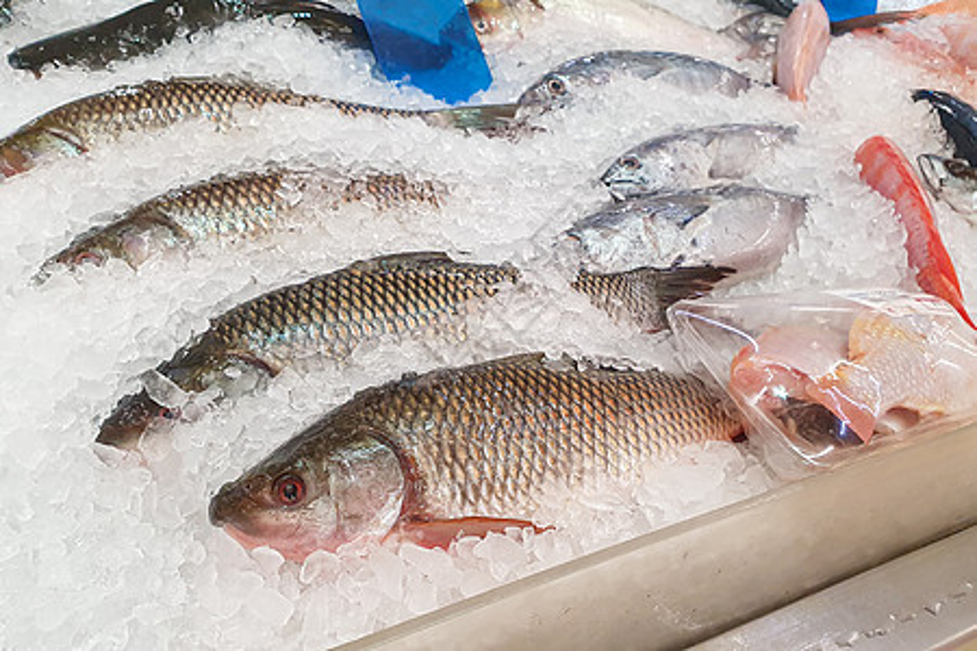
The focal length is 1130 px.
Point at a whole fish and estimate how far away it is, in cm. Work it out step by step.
Position in the image: (463, 452)
Edge pixels: (211, 513), (715, 396)
Size in the image = √((715 - 211)² + (513 - 396)²) = 517 px
Physical size ≈ 32.7 cm
Depth = focal length · physical size / size in the image = 1130 · 32.7 / 517 = 71.5 cm
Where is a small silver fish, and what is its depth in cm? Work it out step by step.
Position in the image: (632, 66)
Edge pixels: (526, 90), (745, 77)
Size in the image = √((745 - 526)² + (90 - 77)²) = 219 px
Physical size ≈ 23.2 cm
Depth = focal length · physical size / size in the image = 1130 · 23.2 / 219 = 119.7 cm
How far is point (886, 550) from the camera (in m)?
0.748
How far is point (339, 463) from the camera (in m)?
0.690
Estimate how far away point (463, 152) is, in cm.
101.8
